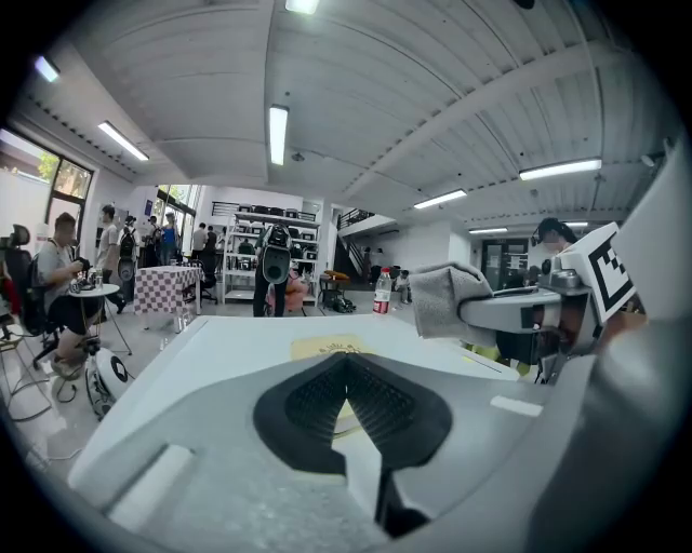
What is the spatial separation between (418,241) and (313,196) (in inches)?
144.04

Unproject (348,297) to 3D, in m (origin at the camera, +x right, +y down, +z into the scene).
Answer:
(0.081, 0.660, 4.436)

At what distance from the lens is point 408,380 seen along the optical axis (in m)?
0.06

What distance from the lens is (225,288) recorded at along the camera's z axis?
10.180ft

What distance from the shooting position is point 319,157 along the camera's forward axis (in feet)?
8.59

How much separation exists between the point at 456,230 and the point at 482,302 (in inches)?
228.17

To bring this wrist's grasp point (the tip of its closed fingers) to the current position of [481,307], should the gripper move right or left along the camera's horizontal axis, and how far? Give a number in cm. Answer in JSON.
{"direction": "right", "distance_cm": 12.9}

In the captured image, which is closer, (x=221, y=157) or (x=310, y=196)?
(x=221, y=157)

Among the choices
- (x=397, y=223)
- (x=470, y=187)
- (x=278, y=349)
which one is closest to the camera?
(x=278, y=349)

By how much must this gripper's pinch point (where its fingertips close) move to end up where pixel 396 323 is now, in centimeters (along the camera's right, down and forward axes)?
(20.8, 16.1, 55.5)

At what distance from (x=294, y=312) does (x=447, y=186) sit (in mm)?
4121

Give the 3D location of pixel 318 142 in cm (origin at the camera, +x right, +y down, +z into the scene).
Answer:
(-44.2, -213.8, 220.3)

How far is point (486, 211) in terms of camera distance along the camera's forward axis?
3.60m

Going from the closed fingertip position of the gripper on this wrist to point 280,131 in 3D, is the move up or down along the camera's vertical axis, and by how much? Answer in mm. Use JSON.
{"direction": "up", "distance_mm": 1812}

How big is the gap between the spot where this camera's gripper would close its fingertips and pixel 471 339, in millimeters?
150

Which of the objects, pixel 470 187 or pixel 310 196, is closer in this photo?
pixel 470 187

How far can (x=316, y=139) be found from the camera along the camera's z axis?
2156 millimetres

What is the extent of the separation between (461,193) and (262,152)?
147.41 inches

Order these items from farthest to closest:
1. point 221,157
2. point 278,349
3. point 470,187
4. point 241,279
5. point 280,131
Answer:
1. point 241,279
2. point 470,187
3. point 221,157
4. point 280,131
5. point 278,349

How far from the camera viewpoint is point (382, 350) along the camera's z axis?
0.43 metres

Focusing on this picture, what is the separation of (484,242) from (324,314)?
20.134 feet

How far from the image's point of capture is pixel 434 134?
5.287 feet

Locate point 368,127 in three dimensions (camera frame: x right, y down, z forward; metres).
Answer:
(0.318, -2.071, 1.845)

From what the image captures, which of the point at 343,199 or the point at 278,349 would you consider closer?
the point at 278,349

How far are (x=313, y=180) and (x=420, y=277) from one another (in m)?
4.11

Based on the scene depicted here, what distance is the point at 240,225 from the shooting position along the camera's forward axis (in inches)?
121.70

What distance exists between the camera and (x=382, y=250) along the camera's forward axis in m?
6.13
